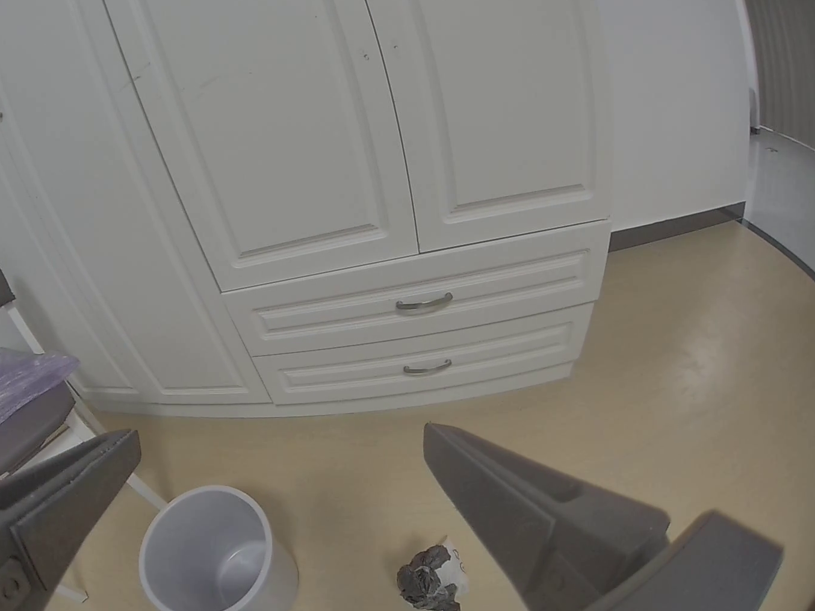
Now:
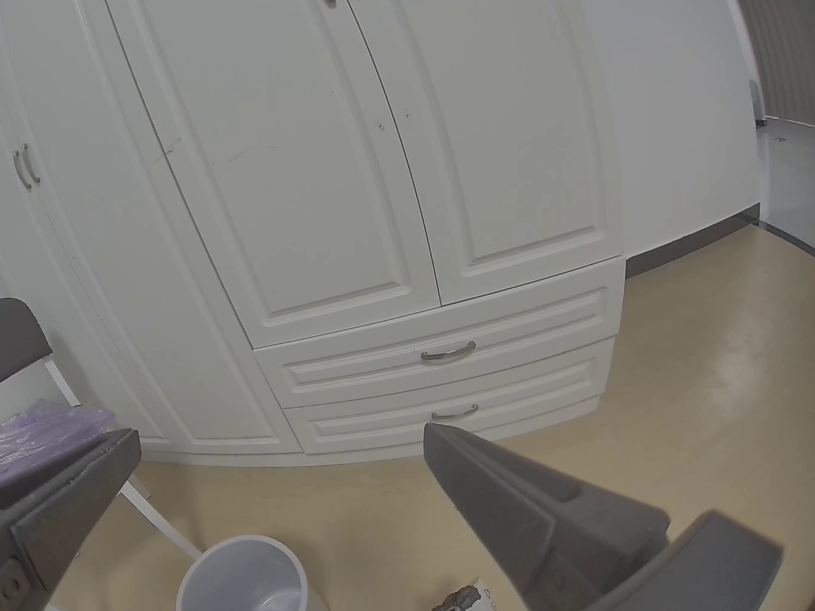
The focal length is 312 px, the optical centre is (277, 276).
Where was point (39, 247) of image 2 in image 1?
[1, 187]
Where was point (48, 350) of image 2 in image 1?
[10, 297]
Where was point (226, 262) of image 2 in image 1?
[194, 197]
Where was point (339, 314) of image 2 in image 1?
[312, 256]
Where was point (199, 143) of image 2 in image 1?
[169, 68]
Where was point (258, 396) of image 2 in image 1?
[226, 343]
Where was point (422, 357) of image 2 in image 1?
[397, 307]
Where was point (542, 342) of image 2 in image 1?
[520, 299]
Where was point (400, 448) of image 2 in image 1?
[372, 401]
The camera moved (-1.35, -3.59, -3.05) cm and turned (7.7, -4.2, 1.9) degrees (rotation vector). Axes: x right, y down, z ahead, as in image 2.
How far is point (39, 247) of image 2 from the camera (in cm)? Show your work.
In image 1: (1, 187)
Lens distortion: too large to triangulate
Depth ≈ 72.3 cm
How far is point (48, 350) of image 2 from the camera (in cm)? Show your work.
In image 1: (10, 297)
Lens distortion: too large to triangulate
Depth ≈ 71.7 cm
